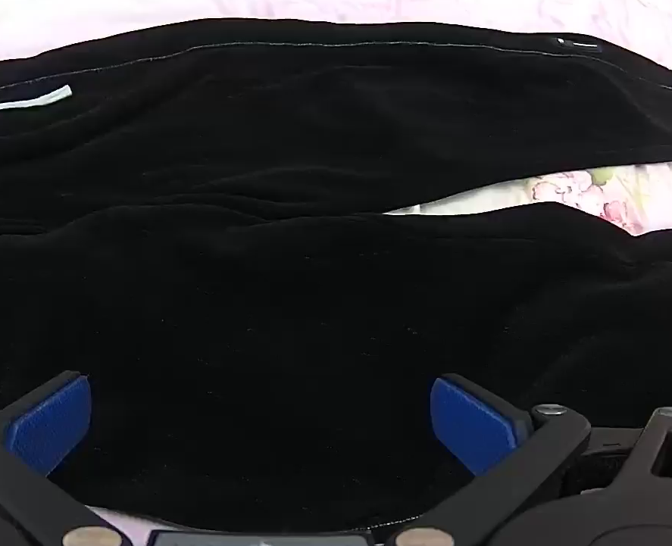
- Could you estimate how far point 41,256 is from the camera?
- 35.5 centimeters
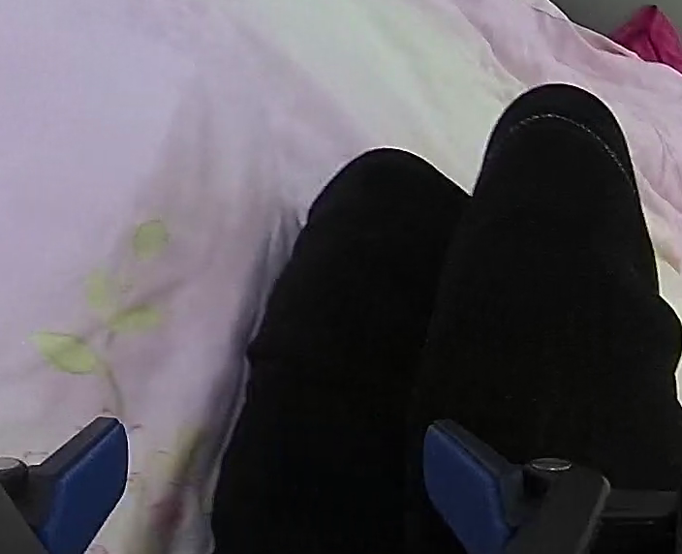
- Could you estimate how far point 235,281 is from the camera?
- 31.2 centimeters
